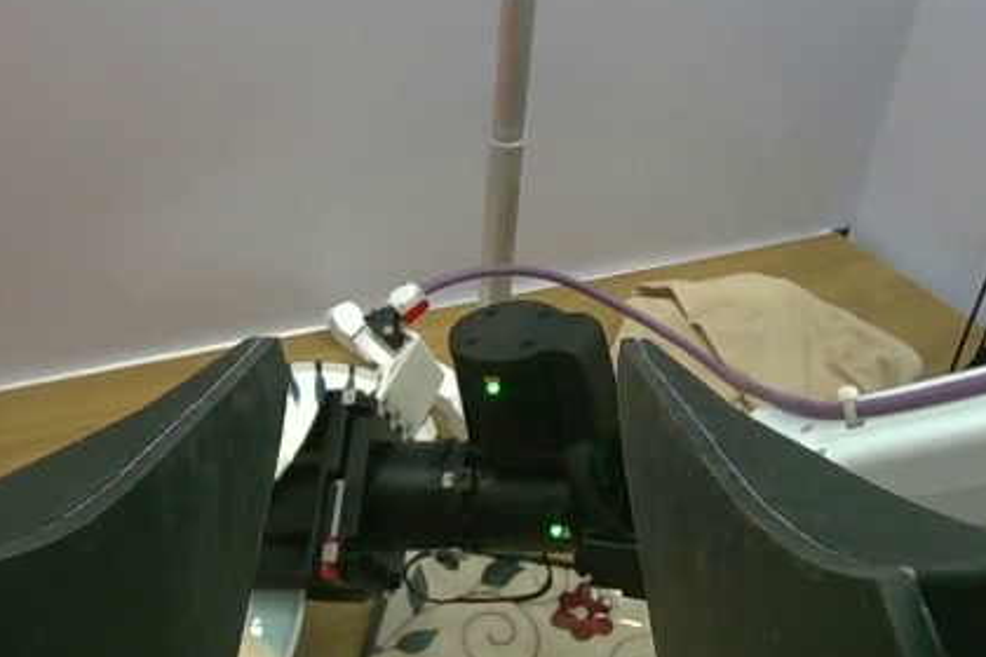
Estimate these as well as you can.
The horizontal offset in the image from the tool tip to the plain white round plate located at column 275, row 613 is 10.2 cm to the left.
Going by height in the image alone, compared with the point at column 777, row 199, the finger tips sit lower.
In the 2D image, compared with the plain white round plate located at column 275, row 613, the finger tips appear higher.
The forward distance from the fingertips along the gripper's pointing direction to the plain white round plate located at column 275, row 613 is 7.4 cm.
